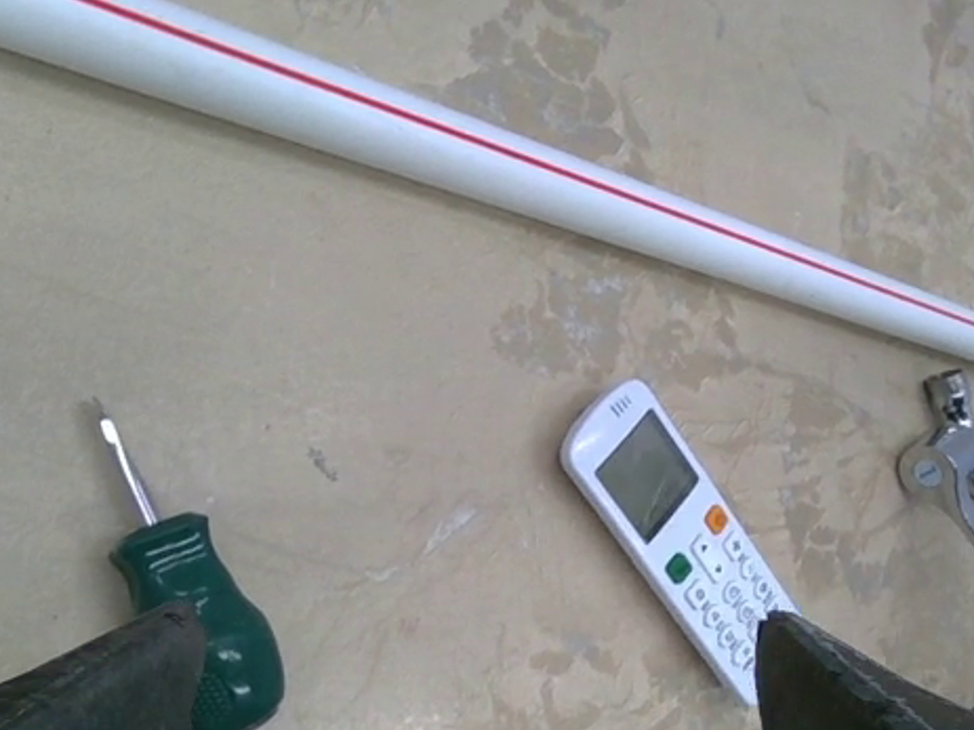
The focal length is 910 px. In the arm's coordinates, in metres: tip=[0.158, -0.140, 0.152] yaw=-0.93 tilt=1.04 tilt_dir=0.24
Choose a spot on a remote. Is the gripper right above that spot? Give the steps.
Remote: at (642, 480)
Spot straight below the gripper: (254, 593)
Gap right in the image ≈ 0.142 m
Gap up in the image ≈ 0.038 m
Image right, in the arm's axes = (cos(yaw), sin(yaw)) = (cos(-0.93), sin(-0.93)) = (0.598, -0.802)
Image up, in the arm's axes = (-sin(yaw), cos(yaw)) = (0.802, 0.598)
Move = gap right × image right + gap up × image up = 0.142 × (0.598, -0.802) + 0.038 × (0.802, 0.598) = (0.115, -0.091) m
New position = tip + move = (0.158, -0.140) + (0.115, -0.091) = (0.273, -0.231) m
Distance to move = √(0.115² + (-0.091)²) = 0.147 m
Lined up (within 0.02 m)? 0.147 ≥ 0.02, so no
